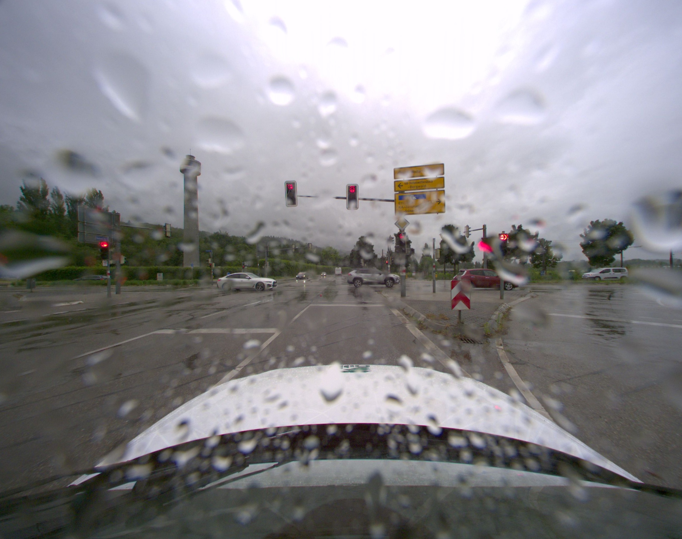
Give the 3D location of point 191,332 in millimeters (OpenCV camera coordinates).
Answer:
(-4032, 1644, 6649)

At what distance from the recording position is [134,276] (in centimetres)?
4609

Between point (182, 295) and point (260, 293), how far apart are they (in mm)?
5992

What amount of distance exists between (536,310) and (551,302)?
318 cm

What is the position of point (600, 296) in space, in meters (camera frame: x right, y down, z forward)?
(13.75, 1.51, 13.81)

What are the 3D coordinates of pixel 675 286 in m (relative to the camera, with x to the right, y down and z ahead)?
(25.14, 1.39, 19.47)

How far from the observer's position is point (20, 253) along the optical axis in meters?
71.4

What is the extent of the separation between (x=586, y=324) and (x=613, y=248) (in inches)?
1758

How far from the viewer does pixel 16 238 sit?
71.2m

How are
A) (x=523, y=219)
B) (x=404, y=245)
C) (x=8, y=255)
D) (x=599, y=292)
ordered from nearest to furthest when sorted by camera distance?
(x=523, y=219), (x=599, y=292), (x=404, y=245), (x=8, y=255)

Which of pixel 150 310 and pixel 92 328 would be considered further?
pixel 150 310

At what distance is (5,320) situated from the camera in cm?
931

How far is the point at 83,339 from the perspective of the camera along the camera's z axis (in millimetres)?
6171

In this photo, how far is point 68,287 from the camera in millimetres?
33302

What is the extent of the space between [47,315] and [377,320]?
43.4ft

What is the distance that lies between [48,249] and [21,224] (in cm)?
886

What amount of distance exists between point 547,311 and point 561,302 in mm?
3751

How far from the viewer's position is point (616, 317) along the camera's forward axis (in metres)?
8.34

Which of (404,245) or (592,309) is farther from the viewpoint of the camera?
(404,245)

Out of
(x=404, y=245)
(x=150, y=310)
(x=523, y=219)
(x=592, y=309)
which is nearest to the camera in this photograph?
(x=592, y=309)

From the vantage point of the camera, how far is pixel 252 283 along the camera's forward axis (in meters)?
19.9

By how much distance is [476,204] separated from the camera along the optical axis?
12.8m

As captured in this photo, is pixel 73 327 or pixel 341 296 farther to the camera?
pixel 341 296
